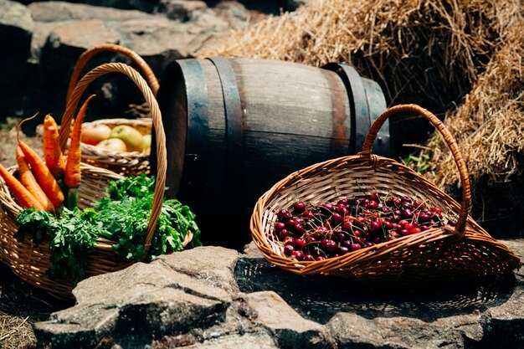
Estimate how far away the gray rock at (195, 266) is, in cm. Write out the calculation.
Edges: (157, 258), (239, 291)
Actual size ≈ 39.4 cm
Apparent size = sqrt((239 - 157)^2 + (291 - 258)^2) = 88 px
Focal length ≈ 610 px
Depth = focal length * actual size / apparent size = 610 * 39.4 / 88 = 273.1 cm
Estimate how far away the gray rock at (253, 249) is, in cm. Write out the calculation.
Edges: (242, 255), (263, 255)
Actual size ≈ 10.7 cm
Apparent size = 263 - 242 = 21 px
Depth = focal length * actual size / apparent size = 610 * 10.7 / 21 = 310.8 cm
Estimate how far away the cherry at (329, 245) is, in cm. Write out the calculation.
Edges: (320, 246), (337, 246)
Actual size ≈ 7.5 cm
Apparent size = 337 - 320 = 17 px
Depth = focal length * actual size / apparent size = 610 * 7.5 / 17 = 269.1 cm
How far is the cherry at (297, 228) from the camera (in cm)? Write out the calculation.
Edges: (288, 221), (304, 232)
Actual size ≈ 9.2 cm
Apparent size = sqrt((304 - 288)^2 + (232 - 221)^2) = 19 px
Depth = focal length * actual size / apparent size = 610 * 9.2 / 19 = 295.4 cm
